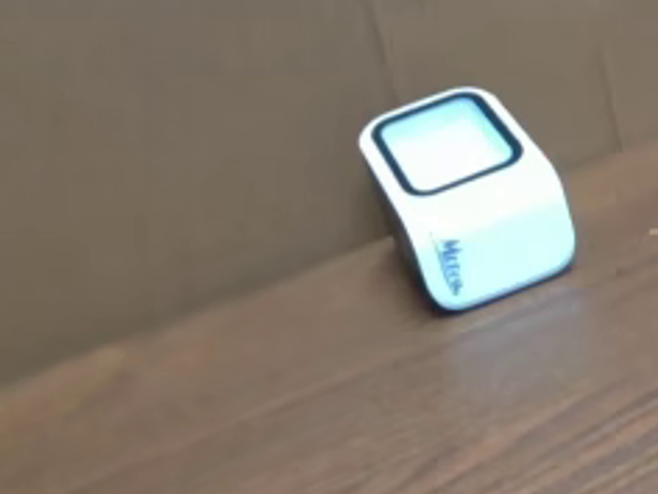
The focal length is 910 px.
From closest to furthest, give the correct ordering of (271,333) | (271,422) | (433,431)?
(433,431)
(271,422)
(271,333)

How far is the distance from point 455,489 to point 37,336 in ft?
1.198

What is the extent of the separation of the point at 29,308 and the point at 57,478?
17.1cm

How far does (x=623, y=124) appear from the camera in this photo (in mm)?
655

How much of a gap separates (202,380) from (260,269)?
0.425ft

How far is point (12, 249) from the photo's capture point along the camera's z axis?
609mm

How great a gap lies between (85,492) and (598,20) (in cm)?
44.7

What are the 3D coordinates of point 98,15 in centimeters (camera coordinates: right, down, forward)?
(-13.8, -13.8, 56.8)

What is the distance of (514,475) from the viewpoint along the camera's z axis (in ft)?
1.212

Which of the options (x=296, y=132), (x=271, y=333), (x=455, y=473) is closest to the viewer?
(x=455, y=473)

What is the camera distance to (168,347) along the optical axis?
0.586 meters

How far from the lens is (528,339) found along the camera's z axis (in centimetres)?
46.2

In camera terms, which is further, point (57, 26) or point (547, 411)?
point (57, 26)

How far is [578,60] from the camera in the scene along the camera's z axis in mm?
632

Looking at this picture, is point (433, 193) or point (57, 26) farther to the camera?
point (57, 26)

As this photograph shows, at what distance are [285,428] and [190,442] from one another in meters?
0.055

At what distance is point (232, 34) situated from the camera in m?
0.585

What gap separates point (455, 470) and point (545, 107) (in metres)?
0.333

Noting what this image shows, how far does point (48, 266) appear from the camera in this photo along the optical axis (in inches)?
24.26

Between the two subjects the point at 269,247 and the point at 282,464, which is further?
the point at 269,247

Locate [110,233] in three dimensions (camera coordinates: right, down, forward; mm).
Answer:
(-146, -8, 616)

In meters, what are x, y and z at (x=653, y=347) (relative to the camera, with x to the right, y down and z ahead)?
(0.154, 0.047, 0.420)

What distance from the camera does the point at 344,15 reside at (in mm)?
593
